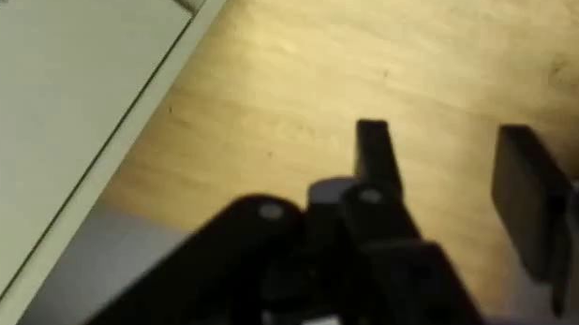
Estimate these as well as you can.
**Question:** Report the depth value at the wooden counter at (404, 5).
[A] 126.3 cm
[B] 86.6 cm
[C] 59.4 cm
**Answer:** [C] 59.4 cm

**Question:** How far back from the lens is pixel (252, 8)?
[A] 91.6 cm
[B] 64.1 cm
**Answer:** [B] 64.1 cm

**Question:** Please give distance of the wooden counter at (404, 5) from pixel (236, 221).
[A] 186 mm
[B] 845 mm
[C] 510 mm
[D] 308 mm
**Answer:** [C] 510 mm

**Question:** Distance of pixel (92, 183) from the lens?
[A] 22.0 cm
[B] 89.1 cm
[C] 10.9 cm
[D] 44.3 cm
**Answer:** [D] 44.3 cm

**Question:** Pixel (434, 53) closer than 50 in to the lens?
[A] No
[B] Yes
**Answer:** [B] Yes

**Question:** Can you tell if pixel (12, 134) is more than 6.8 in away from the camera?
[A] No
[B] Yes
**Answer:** [B] Yes

